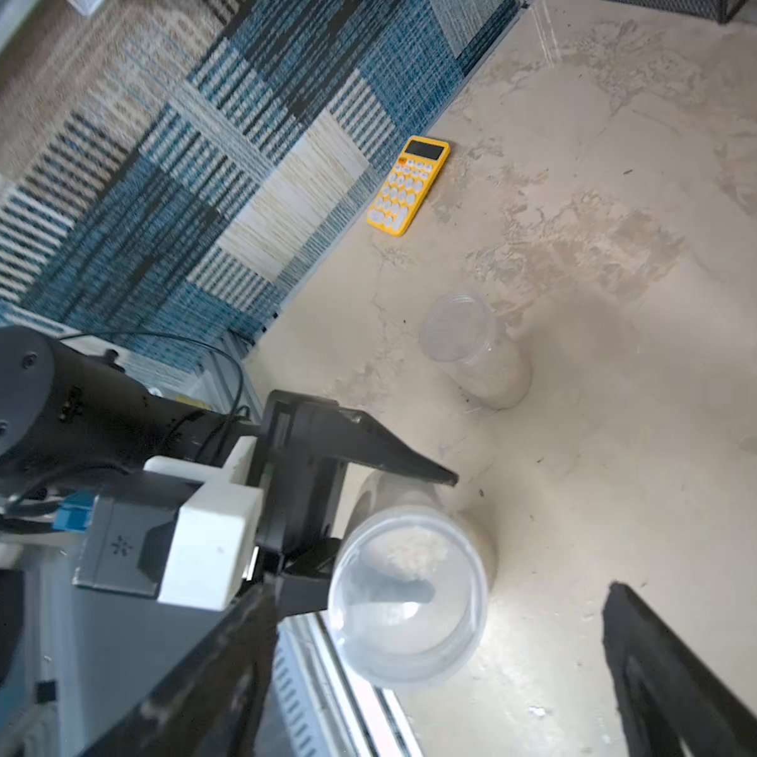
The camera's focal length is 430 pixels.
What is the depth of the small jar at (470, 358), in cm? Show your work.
Actual span ~ 5.8 cm
Opposite edges: (453, 378), (502, 324)
Span in pixels = sqrt((502 - 453)**2 + (378 - 324)**2) = 73 px
Distance from the camera = focal length * actual span / span in pixels = 430 * 5.8 / 73 = 34.2 cm
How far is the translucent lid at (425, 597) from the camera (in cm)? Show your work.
Actual span ~ 5.3 cm
Opposite edges: (328, 597), (487, 597)
Span in pixels = 487 - 328 = 159 px
Distance from the camera = focal length * actual span / span in pixels = 430 * 5.3 / 159 = 14.3 cm
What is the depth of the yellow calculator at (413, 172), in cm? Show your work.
Actual span ~ 14.2 cm
Opposite edges: (381, 229), (433, 139)
Span in pixels = sqrt((433 - 381)**2 + (229 - 139)**2) = 104 px
Distance from the camera = focal length * actual span / span in pixels = 430 * 14.2 / 104 = 58.7 cm
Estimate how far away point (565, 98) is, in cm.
53.9
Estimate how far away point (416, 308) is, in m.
0.547
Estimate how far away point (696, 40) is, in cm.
47.3
